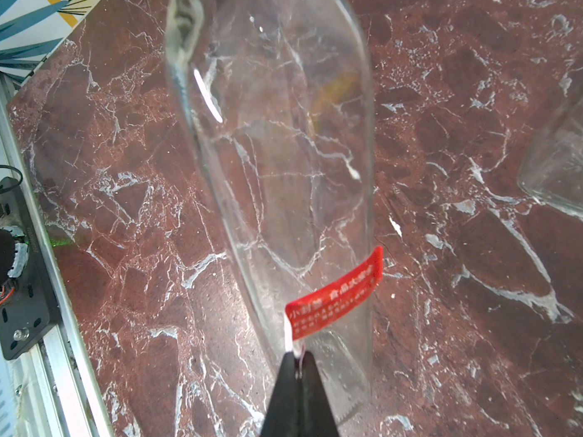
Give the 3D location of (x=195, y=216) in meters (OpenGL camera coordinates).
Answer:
(-0.093, 0.003, -0.273)

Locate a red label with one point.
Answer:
(335,293)

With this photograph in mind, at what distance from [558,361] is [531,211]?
8.7cm

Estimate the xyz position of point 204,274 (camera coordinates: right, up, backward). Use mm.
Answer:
(-79, -47, -259)

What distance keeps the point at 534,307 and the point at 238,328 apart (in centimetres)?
21.2

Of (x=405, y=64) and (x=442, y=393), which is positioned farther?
(x=405, y=64)

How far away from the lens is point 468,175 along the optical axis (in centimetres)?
20.3

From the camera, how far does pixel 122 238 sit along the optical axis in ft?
0.974

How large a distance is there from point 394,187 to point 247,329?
161 mm

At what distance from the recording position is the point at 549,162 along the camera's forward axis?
0.188m

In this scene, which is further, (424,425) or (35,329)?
(35,329)

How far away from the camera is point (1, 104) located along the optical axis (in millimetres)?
412

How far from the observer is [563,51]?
19.6 cm

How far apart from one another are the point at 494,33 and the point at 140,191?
34.8 cm

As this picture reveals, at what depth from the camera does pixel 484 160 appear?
0.660ft

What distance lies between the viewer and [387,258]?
0.695 ft

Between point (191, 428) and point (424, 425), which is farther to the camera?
point (191, 428)

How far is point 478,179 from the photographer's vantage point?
200mm
